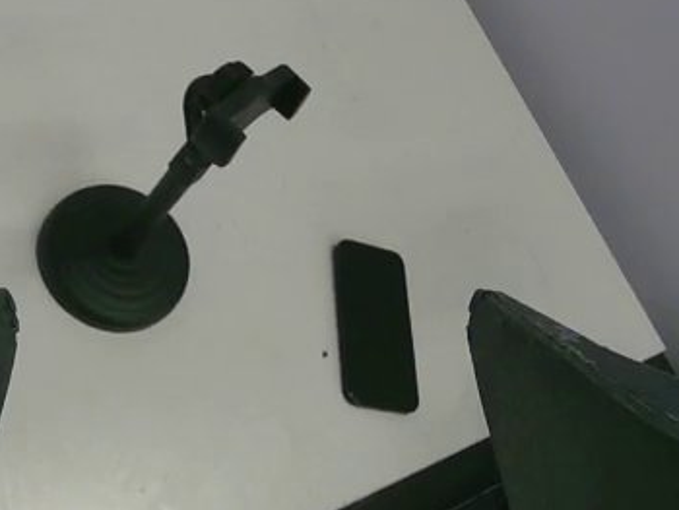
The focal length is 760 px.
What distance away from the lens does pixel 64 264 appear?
49.7 centimetres

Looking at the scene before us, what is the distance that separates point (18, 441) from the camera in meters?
0.45

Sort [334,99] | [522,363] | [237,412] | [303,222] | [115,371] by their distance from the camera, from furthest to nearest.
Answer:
[334,99] > [303,222] > [237,412] > [115,371] > [522,363]

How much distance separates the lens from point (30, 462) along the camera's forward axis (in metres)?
0.45

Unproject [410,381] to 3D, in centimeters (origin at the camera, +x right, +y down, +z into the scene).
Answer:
(5.6, 10.3, 64.3)

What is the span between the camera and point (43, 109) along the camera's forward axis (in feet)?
1.82

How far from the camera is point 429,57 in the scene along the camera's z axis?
883 mm

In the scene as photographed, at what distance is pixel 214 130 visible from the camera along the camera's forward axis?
0.36 m

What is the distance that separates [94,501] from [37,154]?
0.811 ft

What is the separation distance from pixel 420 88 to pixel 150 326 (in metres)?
0.45

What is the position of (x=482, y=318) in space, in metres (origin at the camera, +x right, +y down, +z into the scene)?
(0.026, 0.012, 0.145)

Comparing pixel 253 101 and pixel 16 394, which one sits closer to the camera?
pixel 253 101

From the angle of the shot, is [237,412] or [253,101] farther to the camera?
[237,412]

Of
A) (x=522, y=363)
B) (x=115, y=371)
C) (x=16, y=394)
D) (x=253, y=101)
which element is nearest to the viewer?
(x=522, y=363)

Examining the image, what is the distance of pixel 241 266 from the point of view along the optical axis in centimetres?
60.0

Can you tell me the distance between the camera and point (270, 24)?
74.7cm

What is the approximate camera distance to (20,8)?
57.9 cm

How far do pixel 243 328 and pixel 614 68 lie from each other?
0.59 metres

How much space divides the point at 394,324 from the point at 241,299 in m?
0.14

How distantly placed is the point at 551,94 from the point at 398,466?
562 mm

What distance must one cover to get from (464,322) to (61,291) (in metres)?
0.38

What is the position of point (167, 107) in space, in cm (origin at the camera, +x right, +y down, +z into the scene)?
(-14.5, -12.4, 62.5)

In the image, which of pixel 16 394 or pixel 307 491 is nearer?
pixel 16 394
